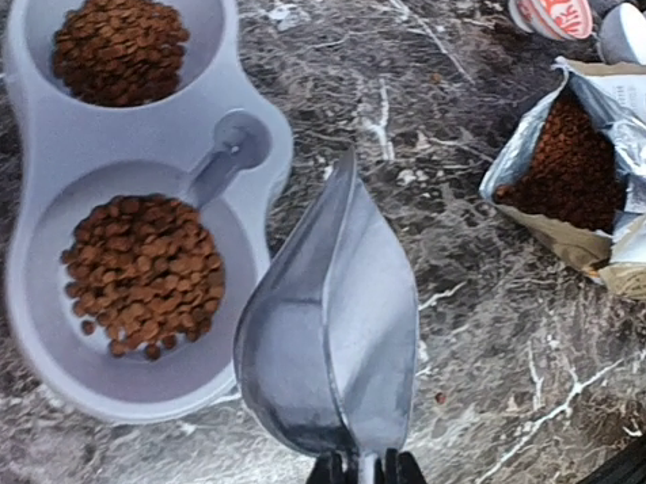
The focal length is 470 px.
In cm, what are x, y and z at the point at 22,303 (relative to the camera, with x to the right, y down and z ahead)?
(-14.5, 3.0, 19.2)

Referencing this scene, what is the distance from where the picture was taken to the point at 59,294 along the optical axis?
23.1 cm

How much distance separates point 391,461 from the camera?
0.084 m

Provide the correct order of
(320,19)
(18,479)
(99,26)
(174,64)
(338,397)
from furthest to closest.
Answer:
(320,19) → (174,64) → (99,26) → (18,479) → (338,397)

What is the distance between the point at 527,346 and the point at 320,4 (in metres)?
0.349

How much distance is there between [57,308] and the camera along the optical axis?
0.226m

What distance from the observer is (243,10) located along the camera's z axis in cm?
31.4

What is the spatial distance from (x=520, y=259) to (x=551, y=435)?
18.3cm

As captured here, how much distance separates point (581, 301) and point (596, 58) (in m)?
0.340

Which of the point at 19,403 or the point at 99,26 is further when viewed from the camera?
the point at 99,26

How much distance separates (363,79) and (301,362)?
11.87 inches

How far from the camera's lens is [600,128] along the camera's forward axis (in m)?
0.321

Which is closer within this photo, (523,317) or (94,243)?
(94,243)

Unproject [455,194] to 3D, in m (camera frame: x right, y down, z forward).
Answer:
(0.110, -0.039, 0.375)

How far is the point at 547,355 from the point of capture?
1.322ft

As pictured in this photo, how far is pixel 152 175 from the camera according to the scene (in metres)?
0.236

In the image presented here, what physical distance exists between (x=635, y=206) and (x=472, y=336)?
177mm

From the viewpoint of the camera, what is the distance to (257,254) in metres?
0.245

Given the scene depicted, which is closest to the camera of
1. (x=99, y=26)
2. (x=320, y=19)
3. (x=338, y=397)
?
(x=338, y=397)

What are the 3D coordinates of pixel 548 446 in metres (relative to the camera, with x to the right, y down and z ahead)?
(0.220, 0.205, 0.393)

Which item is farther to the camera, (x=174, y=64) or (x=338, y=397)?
(x=174, y=64)

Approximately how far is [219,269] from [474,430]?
0.251 metres

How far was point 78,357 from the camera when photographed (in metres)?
0.221
